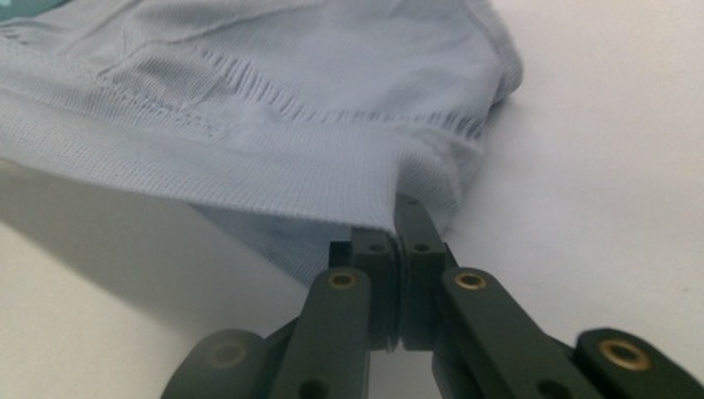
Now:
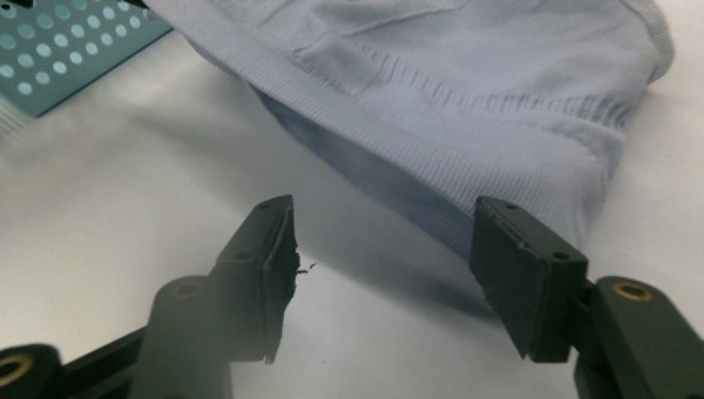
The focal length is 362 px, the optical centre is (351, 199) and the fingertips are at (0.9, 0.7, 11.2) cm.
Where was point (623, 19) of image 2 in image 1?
[470, 30]
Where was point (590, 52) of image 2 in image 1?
[441, 64]
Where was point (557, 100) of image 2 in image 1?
[406, 117]
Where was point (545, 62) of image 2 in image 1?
[400, 73]
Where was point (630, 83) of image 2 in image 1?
[476, 97]
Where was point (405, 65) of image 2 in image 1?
[256, 74]
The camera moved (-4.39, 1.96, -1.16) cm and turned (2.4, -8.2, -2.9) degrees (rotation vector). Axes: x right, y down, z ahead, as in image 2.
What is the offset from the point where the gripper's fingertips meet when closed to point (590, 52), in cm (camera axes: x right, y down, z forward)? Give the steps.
Match in image 1: (441, 64)
Lens distortion: small
Corrected for the turn = (441, 64) rotated by (-2.4, 8.2, 2.9) degrees = (503, 81)
Shift in x = 503 - 590 = -87 px
Pixels from centre = 503 - 351 = 152 px
Depth = (focal length × move right - pixels from centre × move ahead) / shift = (362 × (-4.39) - 152 × (-1.16)) / (-87) = (-1589.18 - (-176.32)) / (-87) = -1412.86 / (-87) = 16.2 cm
Right of the camera = (x - centre x) × depth / focal length = (590 - 351) × 16.2 / 362 = 10.7 cm
Down from the camera = (y - centre y) × depth / focal length = (52 - 199) × 16.2 / 362 = -6.6 cm
Offset = (right, down, depth) - fingertips = (10.7, -6.6, 16.2) - (0.9, 0.7, 11.2) = (9.8, -7.3, 5.0) cm
Would the fingertips close on that exact spot? no
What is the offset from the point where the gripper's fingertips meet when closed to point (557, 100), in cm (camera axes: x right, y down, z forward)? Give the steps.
Match in image 1: (406, 117)
Lens distortion: small
Corrected for the turn = (406, 117) rotated by (-2.4, 8.2, 2.9) degrees = (464, 135)
Shift in x = 464 - 557 = -93 px
Pixels from centre = 464 - 351 = 113 px
Depth = (focal length × move right - pixels from centre × move ahead) / shift = (362 × (-4.39) - 113 × (-1.16)) / (-93) = (-1589.18 - (-131.08)) / (-93) = -1458.1 / (-93) = 15.7 cm
Right of the camera = (x - centre x) × depth / focal length = (557 - 351) × 15.7 / 362 = 8.9 cm
Down from the camera = (y - centre y) × depth / focal length = (100 - 199) × 15.7 / 362 = -4.3 cm
Offset = (right, down, depth) - fingertips = (8.9, -4.3, 15.7) - (0.9, 0.7, 11.2) = (8.0, -5.0, 4.5) cm
Would the fingertips close on that exact spot? no
